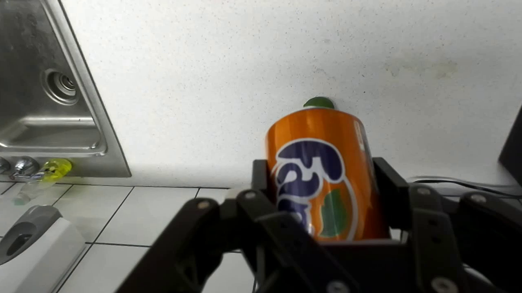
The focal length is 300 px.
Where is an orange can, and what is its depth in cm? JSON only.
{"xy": [323, 187], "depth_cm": 13.1}
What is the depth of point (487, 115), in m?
0.621
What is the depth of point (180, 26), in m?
0.603
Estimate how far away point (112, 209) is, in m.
0.804
